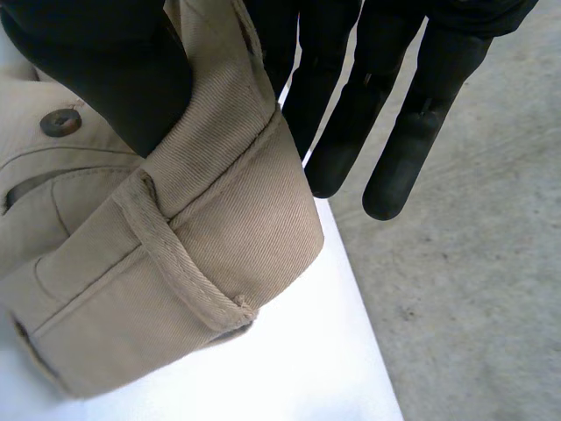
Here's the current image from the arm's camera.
Checking: how far is point (504,187) from my camera right now, in centimetres? No need to be exact. Tell me briefly.
Answer: The camera sees point (504,187) at a depth of 57 centimeters.
how far is it point (504,187) to point (493,96)
Use centimetres. No need to be exact. Tell me briefly.
Answer: The distance of point (504,187) from point (493,96) is about 16 centimeters.
Report the point-to-point distance between point (521,368) and point (550,217). Use centimetres. No need to be exact. Tell me briefly.
Answer: distance from point (521,368) to point (550,217) is roughly 24 centimeters
